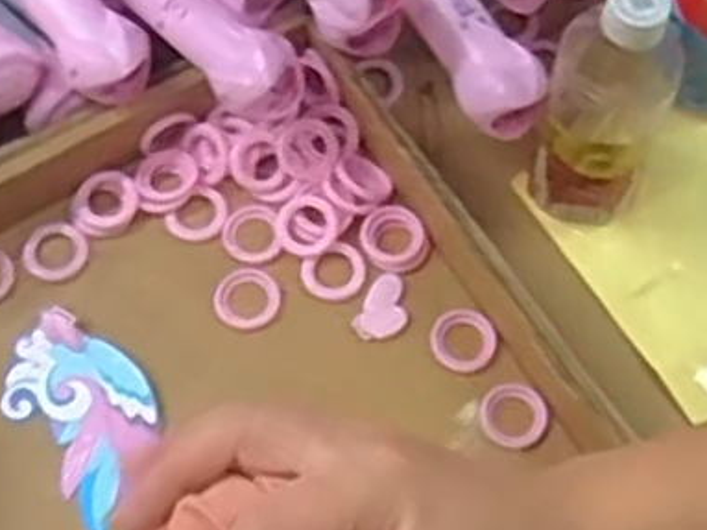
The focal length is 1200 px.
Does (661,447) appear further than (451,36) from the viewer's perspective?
No

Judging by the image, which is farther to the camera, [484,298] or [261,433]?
[484,298]

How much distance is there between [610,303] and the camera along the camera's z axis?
0.703 m

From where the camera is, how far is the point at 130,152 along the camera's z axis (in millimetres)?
721

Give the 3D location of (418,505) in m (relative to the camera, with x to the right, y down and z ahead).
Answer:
(0.018, 0.068, 0.342)

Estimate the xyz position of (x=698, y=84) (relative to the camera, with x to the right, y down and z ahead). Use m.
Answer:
(0.210, -0.110, 0.722)

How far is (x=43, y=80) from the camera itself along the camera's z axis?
0.706 meters

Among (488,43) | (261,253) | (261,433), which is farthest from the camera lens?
(261,253)

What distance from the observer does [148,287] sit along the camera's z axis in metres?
0.708

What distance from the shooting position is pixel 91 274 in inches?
28.05

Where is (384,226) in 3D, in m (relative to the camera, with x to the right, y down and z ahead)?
(0.019, -0.023, 0.716)

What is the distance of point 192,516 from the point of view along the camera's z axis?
348 millimetres

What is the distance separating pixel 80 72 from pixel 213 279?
0.140 metres

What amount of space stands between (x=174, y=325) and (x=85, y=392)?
0.062 metres

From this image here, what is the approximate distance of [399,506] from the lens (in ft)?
1.118

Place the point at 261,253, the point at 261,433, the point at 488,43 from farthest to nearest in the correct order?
the point at 261,253
the point at 488,43
the point at 261,433

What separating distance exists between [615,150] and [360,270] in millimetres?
166

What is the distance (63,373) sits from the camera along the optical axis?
687 mm

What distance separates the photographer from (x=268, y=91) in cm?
67.2

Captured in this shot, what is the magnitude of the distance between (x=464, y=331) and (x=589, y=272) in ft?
0.278

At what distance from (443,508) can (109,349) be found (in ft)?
1.253

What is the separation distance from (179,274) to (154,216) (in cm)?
4.0
